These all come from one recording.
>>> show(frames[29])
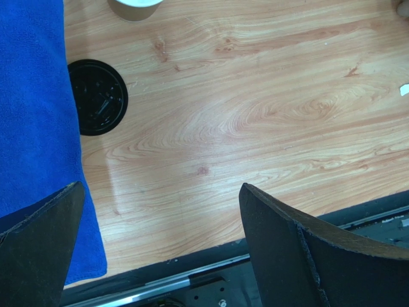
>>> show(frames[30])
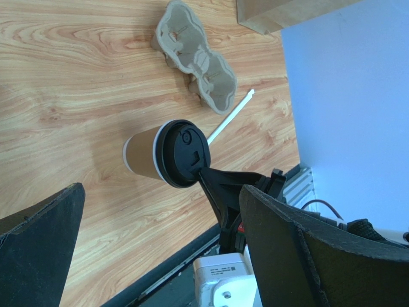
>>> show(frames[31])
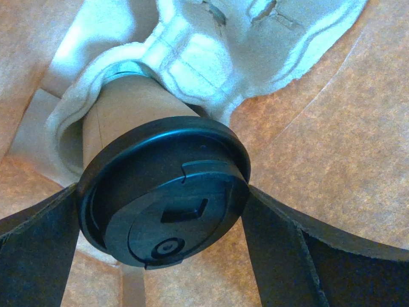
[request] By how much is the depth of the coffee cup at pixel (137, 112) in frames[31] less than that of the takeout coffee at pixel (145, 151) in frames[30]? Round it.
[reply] 0.22 meters
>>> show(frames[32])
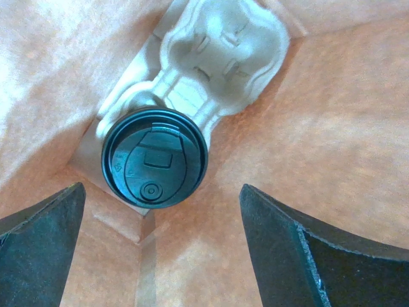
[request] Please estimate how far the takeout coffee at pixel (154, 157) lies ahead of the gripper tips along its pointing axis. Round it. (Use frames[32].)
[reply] 0.06 meters
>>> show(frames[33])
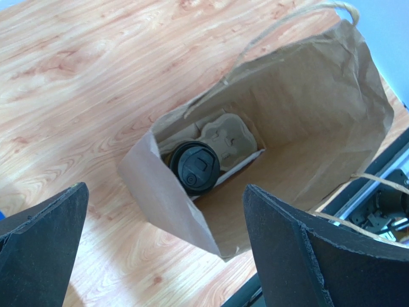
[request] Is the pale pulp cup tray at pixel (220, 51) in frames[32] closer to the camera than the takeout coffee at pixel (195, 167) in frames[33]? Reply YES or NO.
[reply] YES
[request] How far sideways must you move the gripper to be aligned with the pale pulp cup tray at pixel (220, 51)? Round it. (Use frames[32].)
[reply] right 0.06 meters
